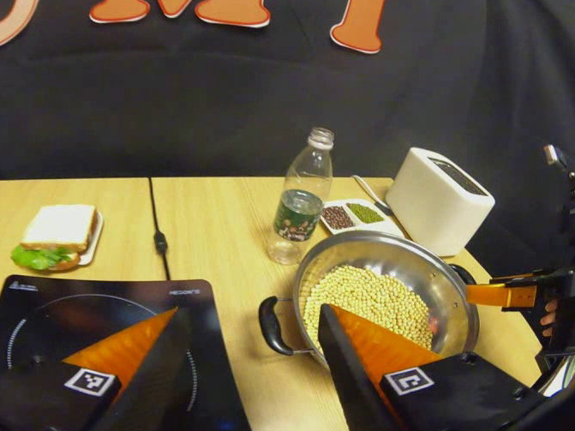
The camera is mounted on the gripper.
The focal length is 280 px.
The distance from the camera to the spot at (356,52) is 19 in.
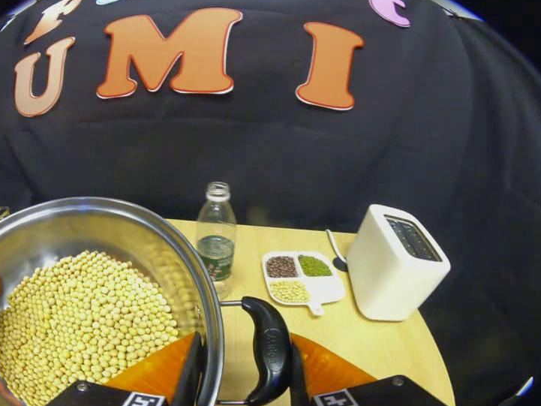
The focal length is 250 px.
The distance from the camera to the spot at (73,173) is 18 in.
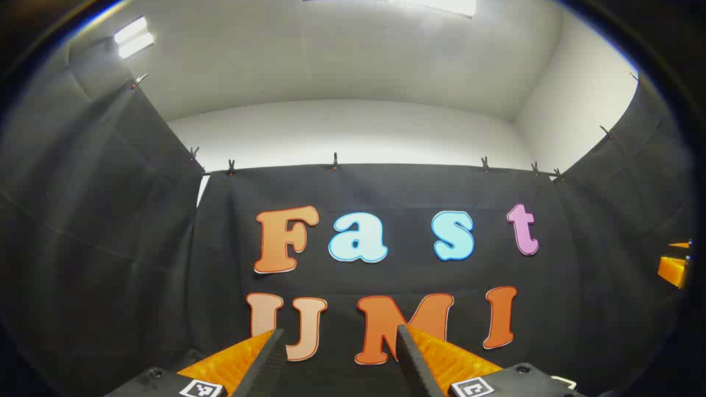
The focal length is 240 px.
The distance from the camera to the spot at (355,258) is 30 in.
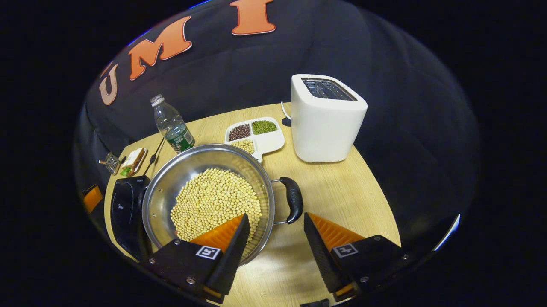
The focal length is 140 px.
The distance from the camera to the spot at (251,198) is 9 in.
